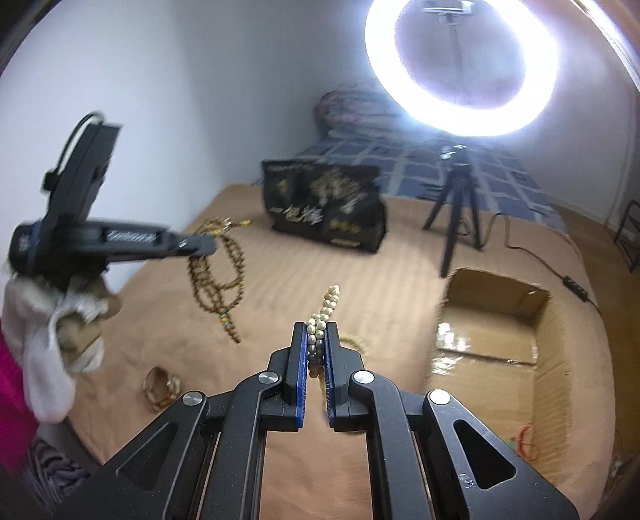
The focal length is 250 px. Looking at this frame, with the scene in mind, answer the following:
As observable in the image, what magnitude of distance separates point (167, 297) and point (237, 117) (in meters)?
0.575

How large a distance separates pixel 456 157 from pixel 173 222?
0.628 metres

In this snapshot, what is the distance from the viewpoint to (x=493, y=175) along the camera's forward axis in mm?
664

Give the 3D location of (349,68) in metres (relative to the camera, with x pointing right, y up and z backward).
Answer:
(0.198, 1.142, -1.077)

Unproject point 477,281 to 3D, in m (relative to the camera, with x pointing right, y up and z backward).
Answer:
(0.208, -0.019, -0.268)

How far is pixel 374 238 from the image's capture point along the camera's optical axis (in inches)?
15.51

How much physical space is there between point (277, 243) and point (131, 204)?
0.355m

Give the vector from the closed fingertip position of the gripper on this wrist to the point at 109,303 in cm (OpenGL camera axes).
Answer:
(-14.9, 1.0, -0.1)

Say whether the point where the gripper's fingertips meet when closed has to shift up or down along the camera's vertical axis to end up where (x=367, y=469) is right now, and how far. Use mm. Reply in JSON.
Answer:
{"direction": "down", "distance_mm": 165}

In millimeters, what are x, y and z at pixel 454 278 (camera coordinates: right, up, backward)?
(177, -15, -277)

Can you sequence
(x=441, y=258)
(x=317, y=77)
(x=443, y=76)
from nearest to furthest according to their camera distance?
(x=443, y=76) < (x=441, y=258) < (x=317, y=77)

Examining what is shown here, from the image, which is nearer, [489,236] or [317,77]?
[489,236]

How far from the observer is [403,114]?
34.50 inches

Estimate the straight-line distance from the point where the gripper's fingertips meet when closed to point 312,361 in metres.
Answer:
0.023

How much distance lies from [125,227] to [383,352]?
285mm

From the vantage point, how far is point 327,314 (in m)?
0.126

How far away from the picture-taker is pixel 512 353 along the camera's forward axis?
0.224m

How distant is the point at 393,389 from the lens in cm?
7.2

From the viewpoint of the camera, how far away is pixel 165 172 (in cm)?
49.0

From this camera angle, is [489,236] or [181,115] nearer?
[489,236]

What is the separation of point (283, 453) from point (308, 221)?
37.1 centimetres

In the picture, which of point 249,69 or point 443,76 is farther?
point 249,69

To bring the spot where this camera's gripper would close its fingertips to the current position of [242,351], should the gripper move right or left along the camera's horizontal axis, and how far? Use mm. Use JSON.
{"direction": "left", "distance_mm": 97}

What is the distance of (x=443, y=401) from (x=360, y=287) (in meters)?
0.301

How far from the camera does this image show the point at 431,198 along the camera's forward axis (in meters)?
0.562

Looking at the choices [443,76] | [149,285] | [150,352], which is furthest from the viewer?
[149,285]

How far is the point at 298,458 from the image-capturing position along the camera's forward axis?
7.70 inches
